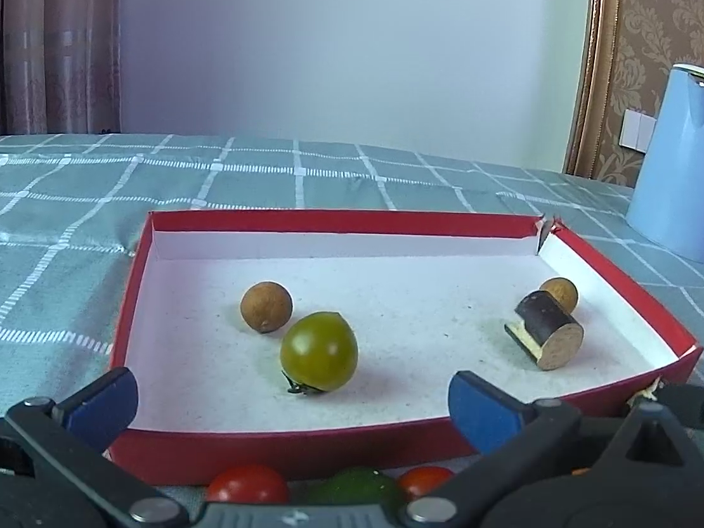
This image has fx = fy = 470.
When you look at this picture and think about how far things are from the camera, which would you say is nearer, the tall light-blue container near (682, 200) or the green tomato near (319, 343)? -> The green tomato sits closer.
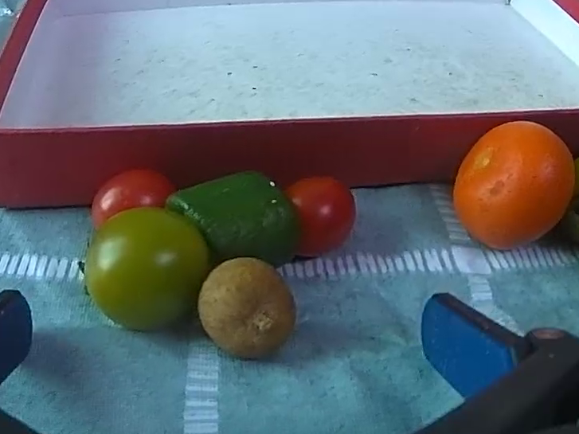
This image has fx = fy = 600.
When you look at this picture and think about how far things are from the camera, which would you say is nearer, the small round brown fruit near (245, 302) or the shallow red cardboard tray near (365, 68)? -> The small round brown fruit sits closer.
